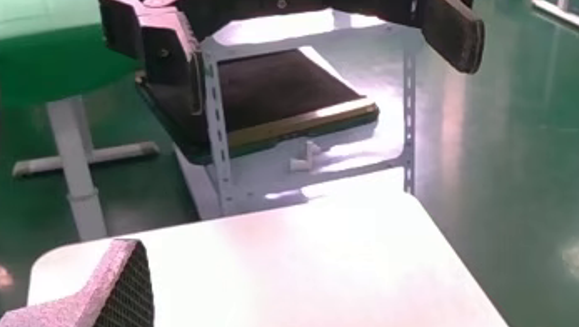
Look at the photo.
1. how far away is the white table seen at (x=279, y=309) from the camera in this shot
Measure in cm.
~92.9 cm
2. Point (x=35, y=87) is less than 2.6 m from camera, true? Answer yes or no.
yes
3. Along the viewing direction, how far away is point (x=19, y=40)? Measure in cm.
~134.7 cm
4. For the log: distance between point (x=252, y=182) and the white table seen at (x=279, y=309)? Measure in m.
~0.866 m
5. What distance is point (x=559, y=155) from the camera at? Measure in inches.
~100.8 in
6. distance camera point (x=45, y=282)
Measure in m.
~1.021 m
